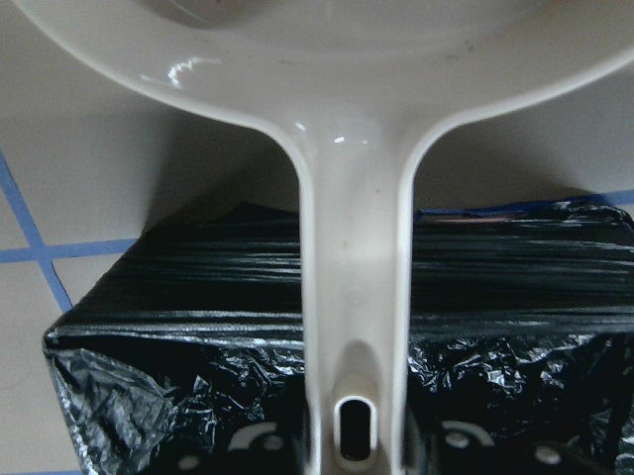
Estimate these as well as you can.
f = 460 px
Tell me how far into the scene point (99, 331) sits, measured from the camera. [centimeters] ~19.8 cm.
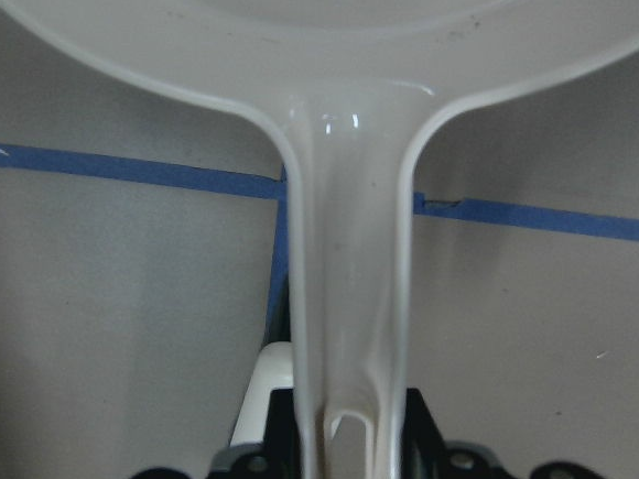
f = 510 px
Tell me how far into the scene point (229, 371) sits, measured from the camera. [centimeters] ~25.6 cm.
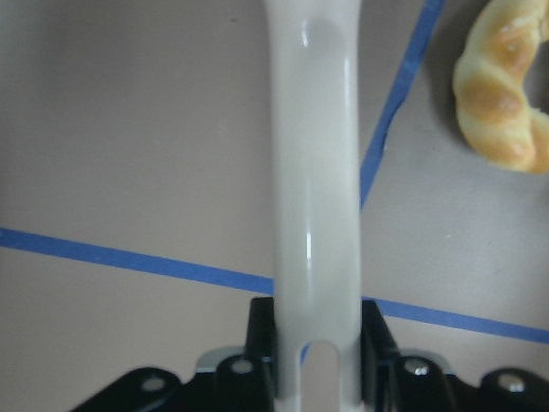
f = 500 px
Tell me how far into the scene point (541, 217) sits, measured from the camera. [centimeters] ~30.3 cm.
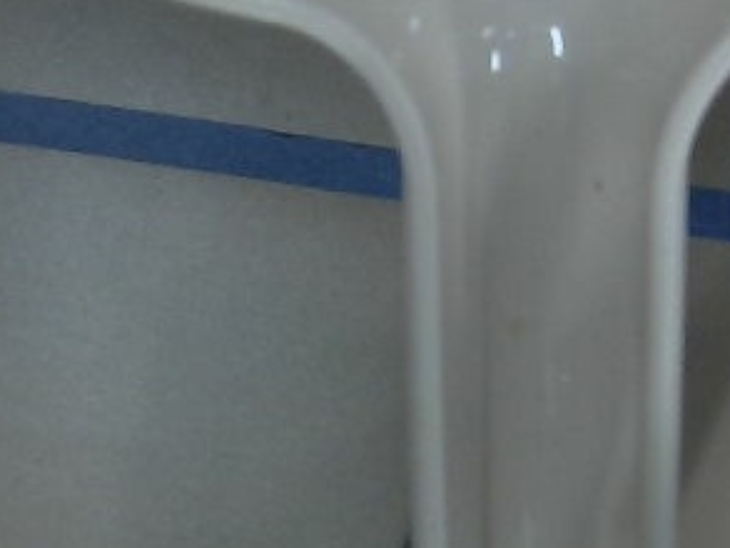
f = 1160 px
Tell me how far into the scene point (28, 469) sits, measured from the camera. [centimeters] ~25.1 cm.
